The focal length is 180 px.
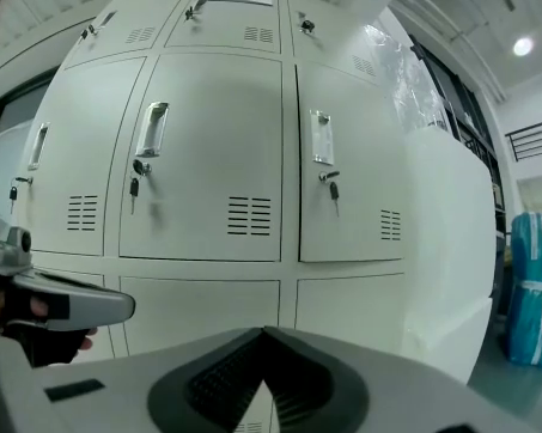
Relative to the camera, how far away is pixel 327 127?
0.316 m

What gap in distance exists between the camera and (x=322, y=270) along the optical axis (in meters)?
0.296

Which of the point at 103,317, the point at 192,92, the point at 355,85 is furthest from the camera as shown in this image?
the point at 355,85

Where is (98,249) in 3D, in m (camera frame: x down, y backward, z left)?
(0.044, -0.215, 0.276)

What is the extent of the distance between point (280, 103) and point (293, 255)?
11.01 inches

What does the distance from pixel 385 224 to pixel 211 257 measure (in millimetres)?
339

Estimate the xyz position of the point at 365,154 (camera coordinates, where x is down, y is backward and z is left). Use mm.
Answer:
(-129, -344, -193)

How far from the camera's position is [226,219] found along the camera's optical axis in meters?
0.270

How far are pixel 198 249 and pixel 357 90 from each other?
48.5cm

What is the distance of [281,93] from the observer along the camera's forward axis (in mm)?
321

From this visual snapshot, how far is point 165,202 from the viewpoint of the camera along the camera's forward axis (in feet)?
0.829

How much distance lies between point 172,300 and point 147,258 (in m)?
0.076

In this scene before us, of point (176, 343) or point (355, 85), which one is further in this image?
point (355, 85)

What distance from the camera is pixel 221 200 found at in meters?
0.273

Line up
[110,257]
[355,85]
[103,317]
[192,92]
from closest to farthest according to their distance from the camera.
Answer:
[103,317] → [110,257] → [192,92] → [355,85]

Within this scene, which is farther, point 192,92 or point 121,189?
point 192,92

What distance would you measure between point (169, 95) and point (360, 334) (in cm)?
59.6

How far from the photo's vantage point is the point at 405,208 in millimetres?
360

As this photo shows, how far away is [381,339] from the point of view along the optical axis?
31.3 centimetres

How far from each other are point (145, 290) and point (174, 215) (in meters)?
0.124

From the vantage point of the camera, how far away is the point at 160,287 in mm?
231

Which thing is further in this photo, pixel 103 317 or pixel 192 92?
pixel 192 92

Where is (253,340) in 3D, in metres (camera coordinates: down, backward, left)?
(0.068, -0.085, 0.010)
